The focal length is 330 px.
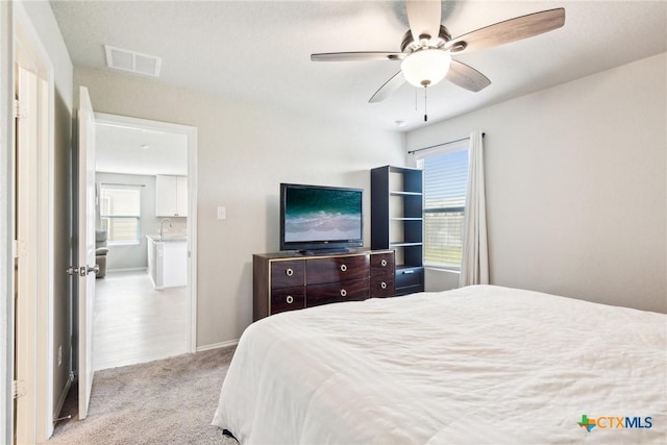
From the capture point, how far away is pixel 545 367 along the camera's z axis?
114 centimetres

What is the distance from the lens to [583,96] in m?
2.84

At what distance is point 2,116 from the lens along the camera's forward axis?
1153 millimetres

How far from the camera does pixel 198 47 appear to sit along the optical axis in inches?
92.1

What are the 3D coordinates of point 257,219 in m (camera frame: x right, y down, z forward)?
(-0.81, -0.03, 3.50)

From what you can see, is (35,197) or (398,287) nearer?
(35,197)

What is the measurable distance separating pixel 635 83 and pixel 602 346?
236 centimetres

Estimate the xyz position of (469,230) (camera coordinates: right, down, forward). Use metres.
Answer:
(1.52, 0.09, 3.66)

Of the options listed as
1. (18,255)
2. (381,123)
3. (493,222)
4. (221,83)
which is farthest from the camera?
(381,123)

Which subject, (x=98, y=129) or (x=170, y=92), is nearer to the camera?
(x=170, y=92)

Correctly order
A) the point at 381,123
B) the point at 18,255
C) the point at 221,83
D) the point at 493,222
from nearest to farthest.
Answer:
1. the point at 18,255
2. the point at 221,83
3. the point at 493,222
4. the point at 381,123

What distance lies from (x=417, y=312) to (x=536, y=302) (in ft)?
2.66

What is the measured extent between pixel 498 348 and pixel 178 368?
2540 millimetres

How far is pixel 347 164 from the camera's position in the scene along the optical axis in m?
4.16

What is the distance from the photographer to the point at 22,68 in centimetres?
175

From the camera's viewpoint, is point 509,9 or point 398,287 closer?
point 509,9

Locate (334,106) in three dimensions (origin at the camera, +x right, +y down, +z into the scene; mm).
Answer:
(6, -1255, 3553)

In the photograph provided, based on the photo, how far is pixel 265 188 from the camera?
355 centimetres

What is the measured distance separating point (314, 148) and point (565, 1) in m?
2.59

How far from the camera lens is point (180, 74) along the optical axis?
2785 mm

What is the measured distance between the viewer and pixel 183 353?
3064 mm

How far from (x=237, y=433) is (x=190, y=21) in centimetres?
235

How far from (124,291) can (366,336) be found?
6.00m
